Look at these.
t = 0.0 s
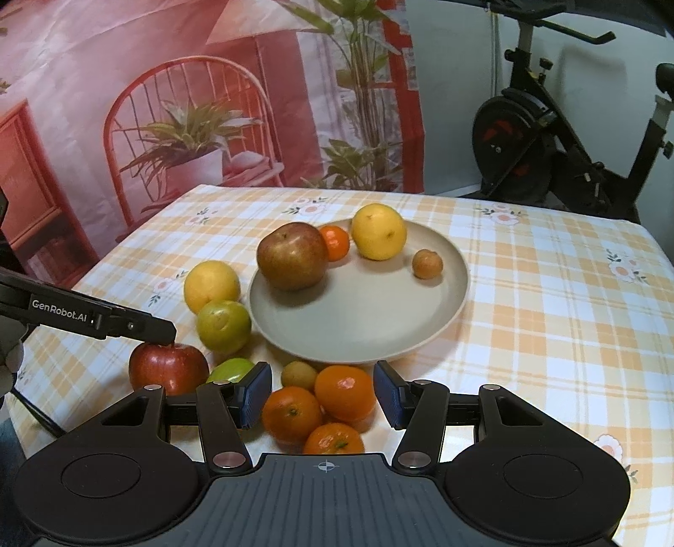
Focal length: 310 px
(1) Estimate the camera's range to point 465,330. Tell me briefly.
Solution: It's 237 millimetres away.
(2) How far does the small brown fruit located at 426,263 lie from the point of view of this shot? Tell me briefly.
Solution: Approximately 270 millimetres.
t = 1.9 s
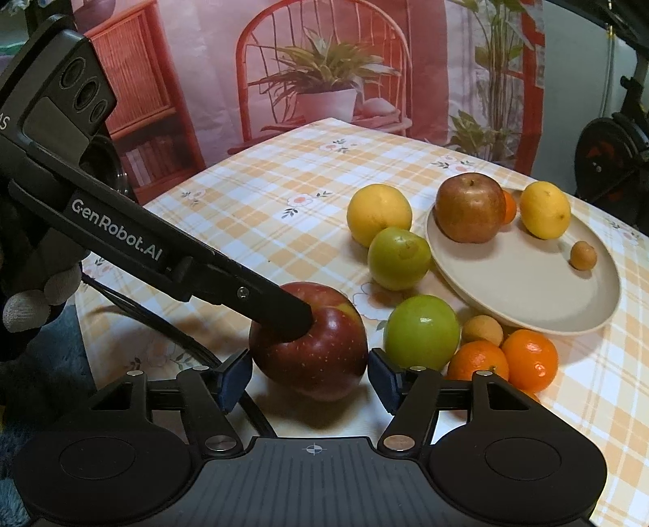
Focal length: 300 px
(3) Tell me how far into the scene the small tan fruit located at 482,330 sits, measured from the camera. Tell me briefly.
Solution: Maybe 164 millimetres.
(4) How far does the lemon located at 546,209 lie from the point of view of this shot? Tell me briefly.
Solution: 206 millimetres, roughly.
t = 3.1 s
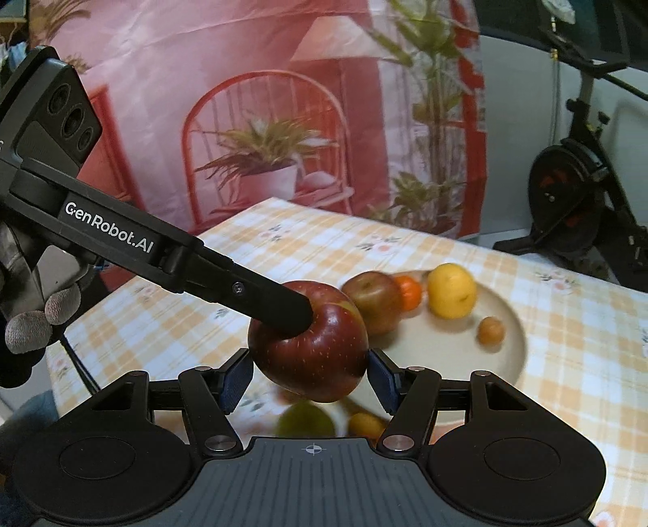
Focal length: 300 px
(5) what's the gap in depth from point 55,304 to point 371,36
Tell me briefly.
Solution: Point 371,36 is 449 millimetres farther back.
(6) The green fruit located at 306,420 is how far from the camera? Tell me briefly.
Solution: Looks like 196 millimetres.
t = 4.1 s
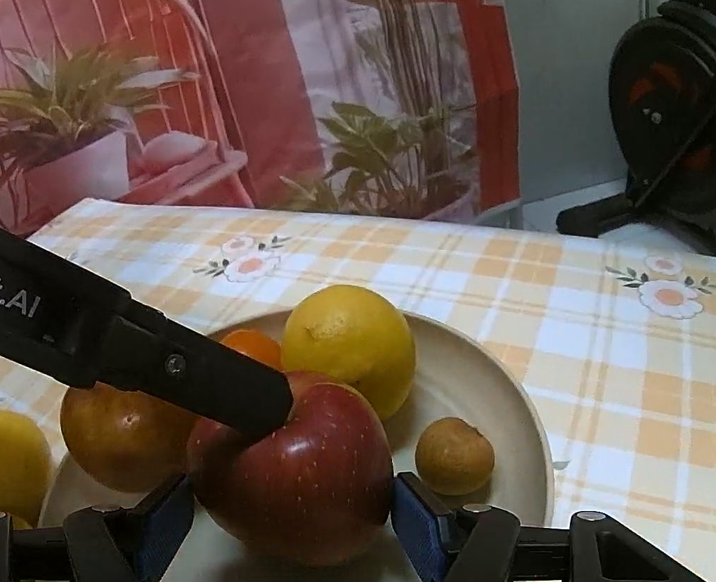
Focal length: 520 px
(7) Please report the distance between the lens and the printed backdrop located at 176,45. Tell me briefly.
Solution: About 599 millimetres from the camera.
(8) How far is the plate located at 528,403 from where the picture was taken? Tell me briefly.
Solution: Roughly 181 millimetres from the viewpoint.
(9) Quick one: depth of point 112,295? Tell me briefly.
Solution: That's 81 millimetres.
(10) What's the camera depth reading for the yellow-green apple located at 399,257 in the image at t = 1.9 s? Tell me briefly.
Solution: Roughly 199 millimetres from the viewpoint.
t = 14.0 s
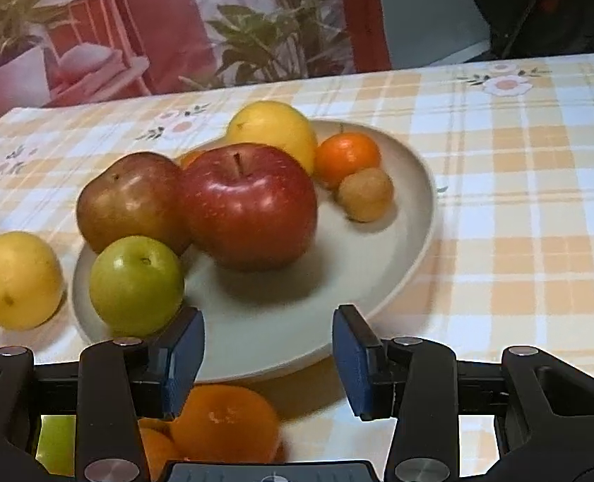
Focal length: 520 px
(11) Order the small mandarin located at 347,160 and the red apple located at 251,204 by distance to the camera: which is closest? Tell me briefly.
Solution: The red apple, I think.
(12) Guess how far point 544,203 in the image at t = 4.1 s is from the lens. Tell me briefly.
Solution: Approximately 1353 millimetres.
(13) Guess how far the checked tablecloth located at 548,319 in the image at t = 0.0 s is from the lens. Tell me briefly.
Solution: Around 221 millimetres.
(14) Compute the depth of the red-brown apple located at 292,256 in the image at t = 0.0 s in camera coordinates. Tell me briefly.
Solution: Looks like 268 millimetres.
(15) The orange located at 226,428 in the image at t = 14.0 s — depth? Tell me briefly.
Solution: It's 175 millimetres away.
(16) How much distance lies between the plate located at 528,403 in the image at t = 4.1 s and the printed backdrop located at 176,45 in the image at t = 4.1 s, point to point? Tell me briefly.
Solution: Close to 623 millimetres.
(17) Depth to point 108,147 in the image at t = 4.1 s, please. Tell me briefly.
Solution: That's 609 millimetres.
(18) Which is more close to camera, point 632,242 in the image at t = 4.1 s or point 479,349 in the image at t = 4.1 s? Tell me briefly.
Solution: Point 479,349 in the image at t = 4.1 s sits closer.
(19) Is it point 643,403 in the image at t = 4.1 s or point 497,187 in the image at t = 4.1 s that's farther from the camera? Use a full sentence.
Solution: Point 497,187 in the image at t = 4.1 s is the farther one.
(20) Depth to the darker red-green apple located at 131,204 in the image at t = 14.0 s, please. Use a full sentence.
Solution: The darker red-green apple located at 131,204 in the image at t = 14.0 s sits about 258 millimetres away.
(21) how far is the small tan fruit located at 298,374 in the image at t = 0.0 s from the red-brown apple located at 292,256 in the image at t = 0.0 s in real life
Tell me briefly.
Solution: Straight line: 106 millimetres.
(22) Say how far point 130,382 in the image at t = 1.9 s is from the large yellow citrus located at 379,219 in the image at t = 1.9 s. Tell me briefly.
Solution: Straight line: 203 millimetres.
